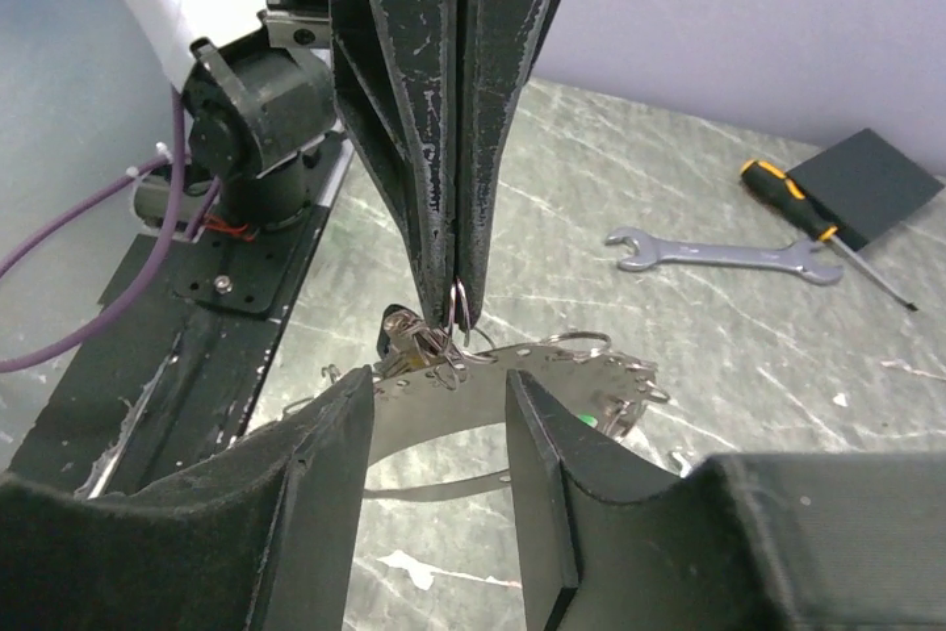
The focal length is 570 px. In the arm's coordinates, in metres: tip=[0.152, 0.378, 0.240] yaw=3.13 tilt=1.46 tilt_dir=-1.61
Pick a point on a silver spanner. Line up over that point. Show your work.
Silver spanner: pixel (654, 250)
Where the gripper would land: (392, 556)
Error right in the picture: about 0.210 m
Error up in the picture: about 0.252 m
Picture right, in the arm's axes = (cos(yaw), sin(yaw)) = (cos(3.13), sin(3.13)) = (-1.000, 0.012)
Picture up, in the arm's axes = (-sin(yaw), cos(yaw)) = (-0.012, -1.000)
Move = error right * picture right + error up * picture up = 0.210 * (-1.000, 0.012) + 0.252 * (-0.012, -1.000) = (-0.213, -0.249) m
New position = tip + move = (0.152, 0.378) + (-0.213, -0.249) = (-0.061, 0.129) m
Distance to move = sqrt((-0.213)^2 + (-0.249)^2) = 0.328 m
Already lined up (within 0.02 m)? 0.328 >= 0.02, so no
